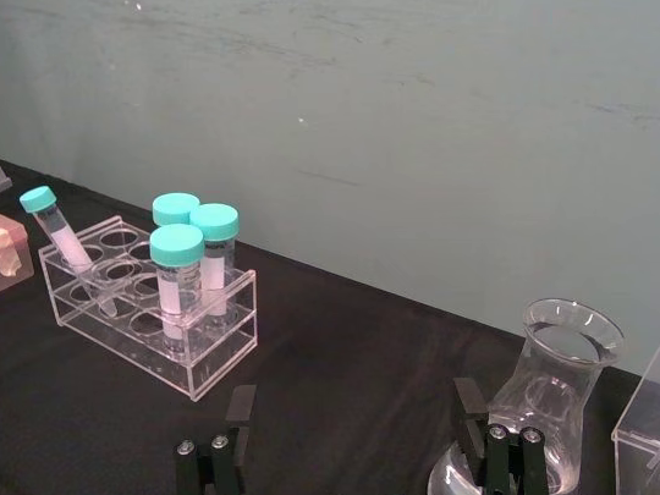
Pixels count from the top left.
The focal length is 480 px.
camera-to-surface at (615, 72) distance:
52.5 cm
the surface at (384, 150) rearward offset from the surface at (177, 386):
34.8 cm
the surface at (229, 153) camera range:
84.8 cm
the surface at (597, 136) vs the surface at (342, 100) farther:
the surface at (342, 100)
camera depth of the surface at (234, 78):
77.1 cm
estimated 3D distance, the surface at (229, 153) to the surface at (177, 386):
55.9 cm
